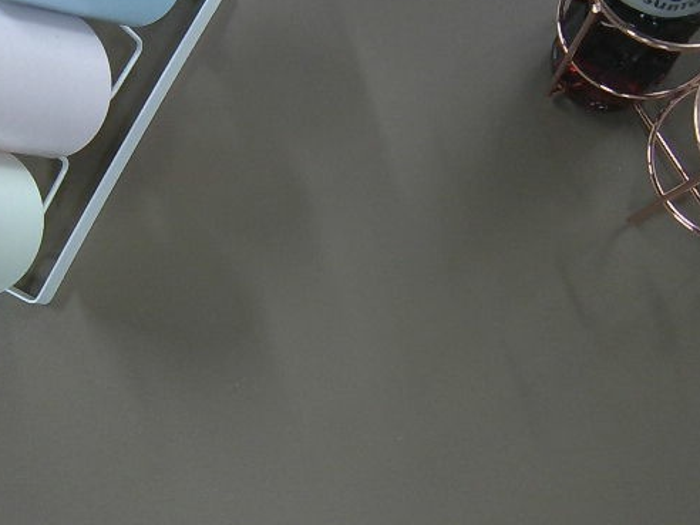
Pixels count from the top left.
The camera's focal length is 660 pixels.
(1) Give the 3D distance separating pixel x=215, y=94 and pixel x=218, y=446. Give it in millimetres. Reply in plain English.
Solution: The segment joining pixel x=215, y=94 and pixel x=218, y=446 has a length of 217 millimeters.
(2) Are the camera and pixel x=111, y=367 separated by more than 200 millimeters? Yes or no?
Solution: yes
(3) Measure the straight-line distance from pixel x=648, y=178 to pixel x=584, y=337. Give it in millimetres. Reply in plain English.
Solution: In the real scene, pixel x=648, y=178 and pixel x=584, y=337 are separated by 103 millimeters, point to point.
